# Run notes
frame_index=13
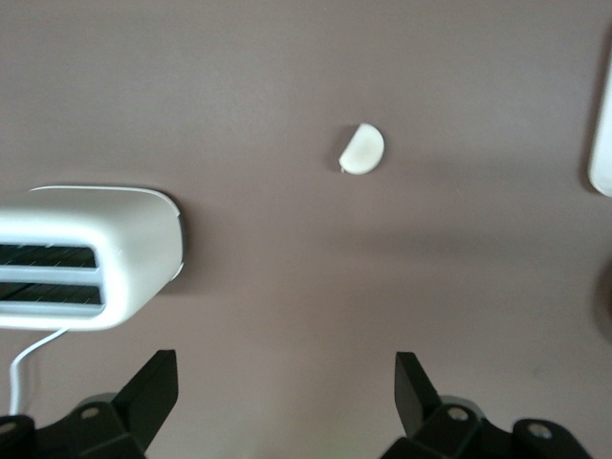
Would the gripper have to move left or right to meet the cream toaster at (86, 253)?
left

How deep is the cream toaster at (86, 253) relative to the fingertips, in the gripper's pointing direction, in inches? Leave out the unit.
9.0

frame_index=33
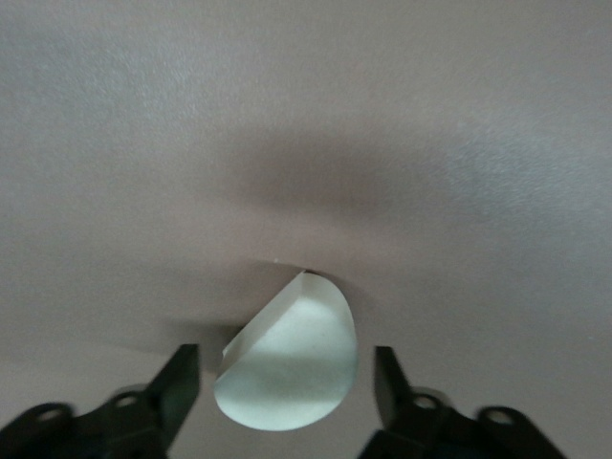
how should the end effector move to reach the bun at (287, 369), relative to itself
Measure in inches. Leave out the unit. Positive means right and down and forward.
(0.1, -0.5, -0.9)

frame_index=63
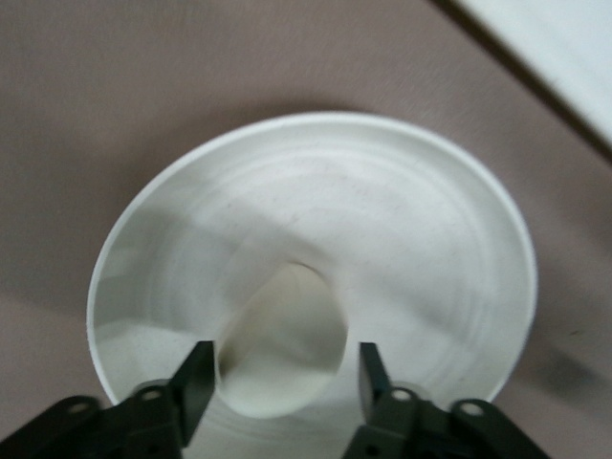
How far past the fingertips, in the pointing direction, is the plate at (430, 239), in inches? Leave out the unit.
0.4

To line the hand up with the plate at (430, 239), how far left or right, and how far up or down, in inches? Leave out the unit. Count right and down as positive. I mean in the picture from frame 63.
(2.6, -2.3)

